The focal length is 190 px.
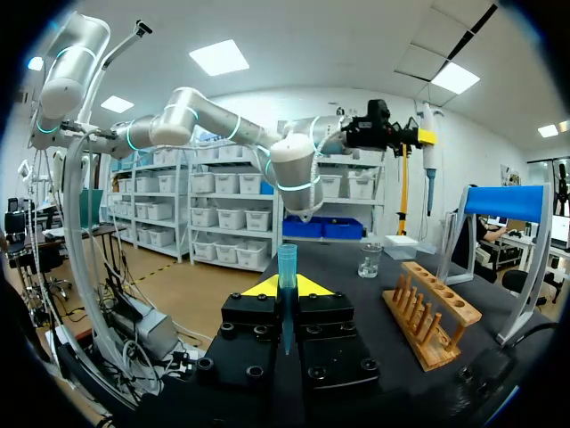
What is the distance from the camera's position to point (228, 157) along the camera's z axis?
2.118 metres

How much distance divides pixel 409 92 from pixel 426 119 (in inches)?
110.89

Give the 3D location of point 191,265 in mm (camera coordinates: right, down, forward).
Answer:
(-1283, 756, 2177)

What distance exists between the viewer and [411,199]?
219.5cm

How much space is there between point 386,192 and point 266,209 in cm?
148.1

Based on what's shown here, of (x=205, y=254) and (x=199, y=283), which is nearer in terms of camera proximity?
(x=199, y=283)

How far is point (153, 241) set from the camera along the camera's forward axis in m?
2.329

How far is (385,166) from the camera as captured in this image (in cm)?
181.8

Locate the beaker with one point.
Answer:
(370, 260)

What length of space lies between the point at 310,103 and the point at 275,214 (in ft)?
5.451

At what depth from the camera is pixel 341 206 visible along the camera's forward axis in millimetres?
2430

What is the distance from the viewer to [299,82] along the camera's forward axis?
2.306m

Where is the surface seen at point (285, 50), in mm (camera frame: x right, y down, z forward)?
(-38, -1807, 1595)

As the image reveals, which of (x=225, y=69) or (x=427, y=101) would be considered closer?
(x=225, y=69)

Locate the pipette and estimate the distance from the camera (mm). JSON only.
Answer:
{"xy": [430, 155], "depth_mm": 265}

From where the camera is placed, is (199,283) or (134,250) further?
(134,250)

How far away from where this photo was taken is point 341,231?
185.8 centimetres

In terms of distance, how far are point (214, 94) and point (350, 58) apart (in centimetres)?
219.8

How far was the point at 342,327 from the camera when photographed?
0.067 metres
